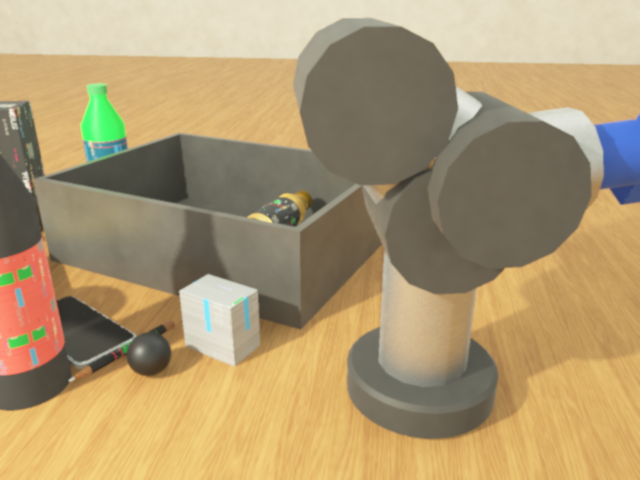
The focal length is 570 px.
Query: does the box at column 220, row 319 sit closer to the lens than point column 58, row 304 does
1: No
2: Yes
Result: 2
Query: Which is at a greater distance from the camera, point column 619, row 35 or the pencil at column 118, row 353?
1: the pencil at column 118, row 353
2: point column 619, row 35
Result: 2
Query: Where along the depth axis is point column 457, row 31, counting from the camera?
1: 296 cm
2: 532 cm
Result: 1
Query: What distance separates the pencil at column 118, row 353 from point column 472, row 225?
1: 93 cm
2: 39 cm
3: 60 cm
Result: 2
Query: distance from the ball at column 148, row 354 to point column 149, row 267?
1: 20 cm
2: 14 cm
Result: 1
Query: What distance separates point column 174, row 149 from the camera?
1: 190 cm
2: 98 cm
3: 369 cm
Result: 2
